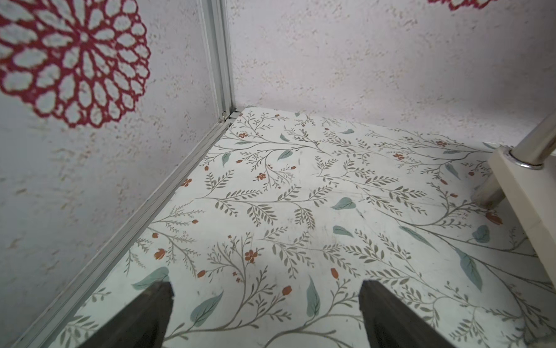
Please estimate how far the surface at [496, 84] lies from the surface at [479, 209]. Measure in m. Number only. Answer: 0.216
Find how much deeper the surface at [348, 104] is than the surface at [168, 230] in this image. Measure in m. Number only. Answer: 0.185
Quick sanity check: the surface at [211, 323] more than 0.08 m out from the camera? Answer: Yes.
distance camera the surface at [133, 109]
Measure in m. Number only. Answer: 0.272
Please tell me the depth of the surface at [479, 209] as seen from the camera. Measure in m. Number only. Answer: 0.262
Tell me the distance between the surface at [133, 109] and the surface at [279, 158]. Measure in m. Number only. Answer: 0.210
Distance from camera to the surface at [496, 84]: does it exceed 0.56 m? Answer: No.
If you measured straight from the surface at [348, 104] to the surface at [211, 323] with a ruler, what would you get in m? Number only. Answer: 0.394
